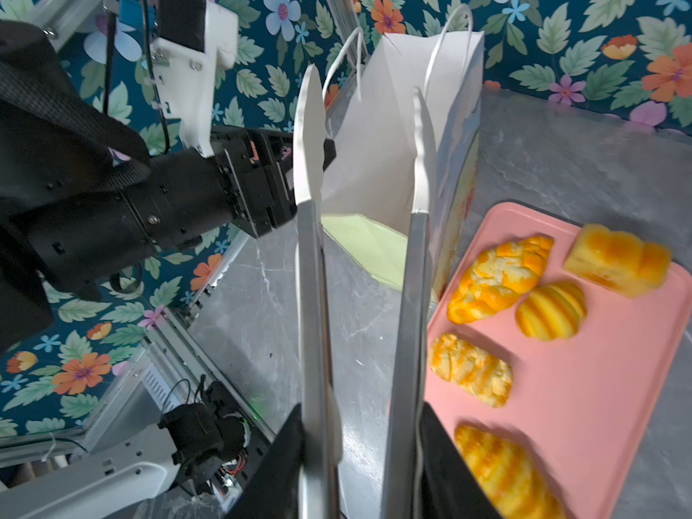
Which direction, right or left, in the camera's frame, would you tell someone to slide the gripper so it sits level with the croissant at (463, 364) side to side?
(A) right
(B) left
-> (A)
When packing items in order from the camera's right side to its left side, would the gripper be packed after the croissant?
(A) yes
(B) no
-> (A)
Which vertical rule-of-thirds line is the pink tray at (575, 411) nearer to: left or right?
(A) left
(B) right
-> (B)
